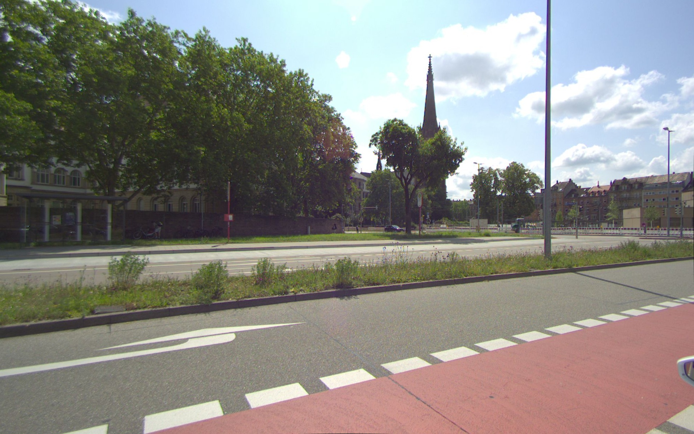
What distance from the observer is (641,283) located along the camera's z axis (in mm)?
8513

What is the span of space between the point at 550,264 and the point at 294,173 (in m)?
38.1

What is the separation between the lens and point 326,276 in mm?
7672

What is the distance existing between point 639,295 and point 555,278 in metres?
1.88

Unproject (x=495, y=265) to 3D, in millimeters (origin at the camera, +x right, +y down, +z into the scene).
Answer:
(4204, 1261, 10242)

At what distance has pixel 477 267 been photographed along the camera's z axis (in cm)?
914

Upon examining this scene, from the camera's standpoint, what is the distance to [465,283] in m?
8.11

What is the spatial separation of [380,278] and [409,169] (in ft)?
88.2

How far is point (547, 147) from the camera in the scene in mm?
12000

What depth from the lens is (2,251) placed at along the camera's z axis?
1471 centimetres

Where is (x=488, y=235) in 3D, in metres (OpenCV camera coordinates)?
(11.15, 1.27, 28.68)

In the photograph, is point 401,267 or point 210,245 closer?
point 401,267

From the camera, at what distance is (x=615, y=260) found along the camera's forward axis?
40.1ft

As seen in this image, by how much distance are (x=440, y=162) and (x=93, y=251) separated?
87.6 ft

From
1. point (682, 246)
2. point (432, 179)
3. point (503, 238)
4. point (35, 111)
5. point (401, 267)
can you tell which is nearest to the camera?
point (401, 267)

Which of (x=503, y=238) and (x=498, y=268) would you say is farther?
(x=503, y=238)

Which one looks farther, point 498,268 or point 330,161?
point 330,161

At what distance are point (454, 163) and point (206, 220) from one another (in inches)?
943

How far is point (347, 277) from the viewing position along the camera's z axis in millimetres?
7162

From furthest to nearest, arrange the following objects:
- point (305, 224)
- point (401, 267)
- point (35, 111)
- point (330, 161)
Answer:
point (305, 224) → point (330, 161) → point (35, 111) → point (401, 267)

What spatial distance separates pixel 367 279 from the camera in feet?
25.1

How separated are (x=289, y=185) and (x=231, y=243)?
25547 millimetres

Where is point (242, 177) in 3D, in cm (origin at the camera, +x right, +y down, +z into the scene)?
(-970, -364, 3212)
